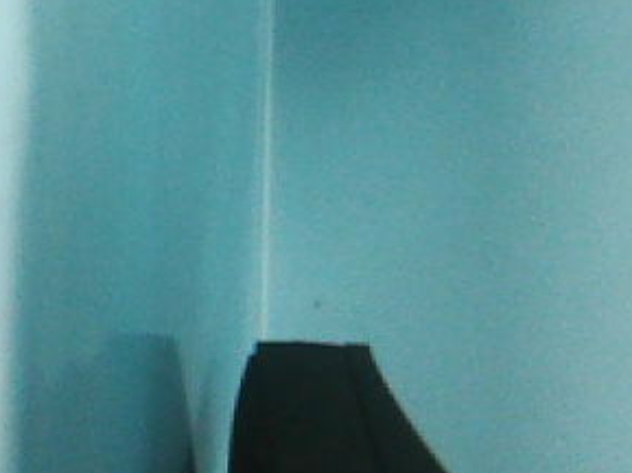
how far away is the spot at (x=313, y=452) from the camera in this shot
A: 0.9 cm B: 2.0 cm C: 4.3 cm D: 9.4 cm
D: 9.4 cm
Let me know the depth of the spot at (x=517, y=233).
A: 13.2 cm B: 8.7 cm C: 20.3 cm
C: 20.3 cm
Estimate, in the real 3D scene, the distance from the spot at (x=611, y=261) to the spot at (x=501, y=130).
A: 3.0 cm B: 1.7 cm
A: 3.0 cm
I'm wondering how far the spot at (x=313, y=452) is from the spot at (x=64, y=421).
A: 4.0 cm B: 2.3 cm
B: 2.3 cm
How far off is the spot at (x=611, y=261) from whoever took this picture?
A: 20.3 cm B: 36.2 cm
A: 20.3 cm
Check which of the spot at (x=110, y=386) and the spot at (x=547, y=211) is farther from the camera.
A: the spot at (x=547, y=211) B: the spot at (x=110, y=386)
A: the spot at (x=547, y=211)
